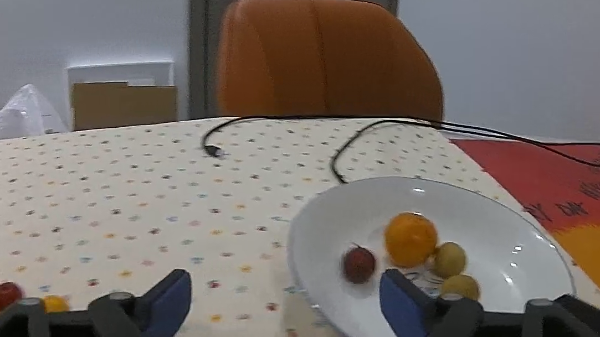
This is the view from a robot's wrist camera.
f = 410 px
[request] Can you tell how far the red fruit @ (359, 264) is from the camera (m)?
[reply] 0.276 meters.
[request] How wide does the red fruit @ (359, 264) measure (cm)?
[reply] 2.5 centimeters.
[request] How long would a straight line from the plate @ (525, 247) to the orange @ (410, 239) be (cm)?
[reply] 10.3 centimeters.
